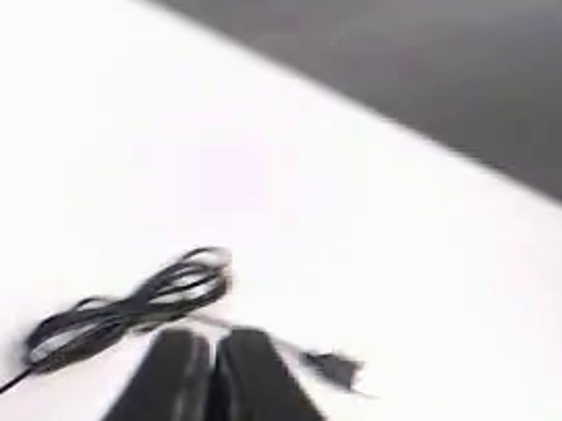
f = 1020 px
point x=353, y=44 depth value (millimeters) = 1125
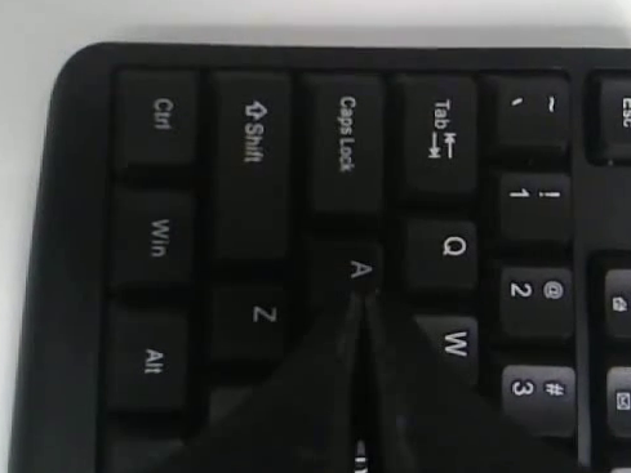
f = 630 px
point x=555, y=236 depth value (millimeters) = 126
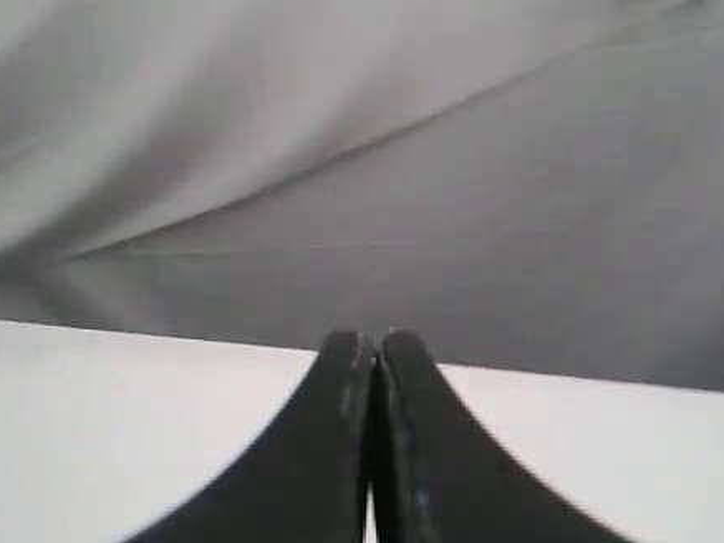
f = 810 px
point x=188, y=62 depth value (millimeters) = 1028
